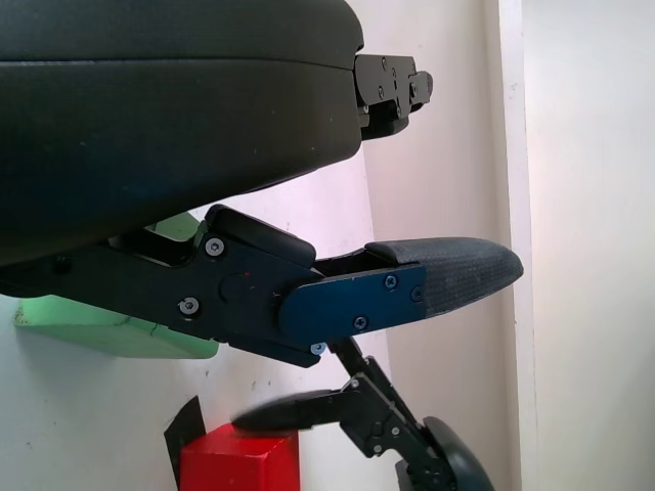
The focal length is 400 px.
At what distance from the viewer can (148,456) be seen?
18.1 cm

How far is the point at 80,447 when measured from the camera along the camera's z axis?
14.9 cm

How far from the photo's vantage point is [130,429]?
0.564 feet

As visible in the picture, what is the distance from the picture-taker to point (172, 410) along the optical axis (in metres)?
0.198

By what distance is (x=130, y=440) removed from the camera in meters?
0.171

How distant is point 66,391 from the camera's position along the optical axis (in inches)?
5.73

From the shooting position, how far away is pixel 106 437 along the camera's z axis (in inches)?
6.31

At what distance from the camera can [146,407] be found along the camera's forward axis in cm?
18.2
